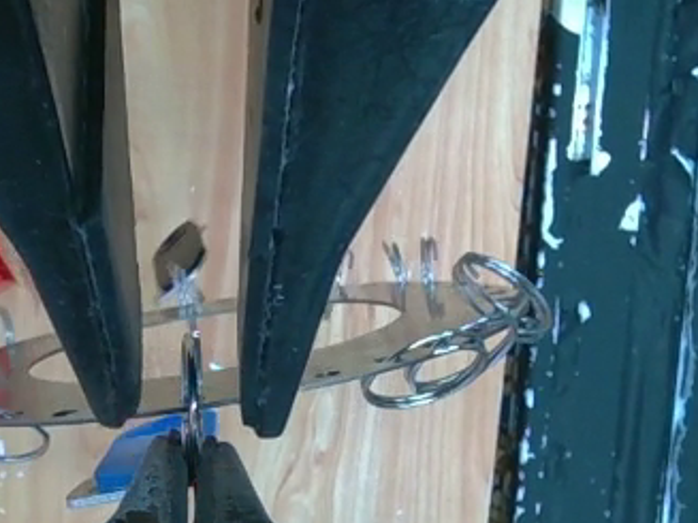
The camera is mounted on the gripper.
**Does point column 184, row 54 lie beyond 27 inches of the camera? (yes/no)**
no

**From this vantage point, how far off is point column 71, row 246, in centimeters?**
9.5 centimeters

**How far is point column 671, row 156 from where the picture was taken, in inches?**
16.3 inches

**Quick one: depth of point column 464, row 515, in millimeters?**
402 millimeters

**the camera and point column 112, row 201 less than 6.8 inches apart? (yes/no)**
yes

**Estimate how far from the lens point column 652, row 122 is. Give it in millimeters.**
415 millimeters

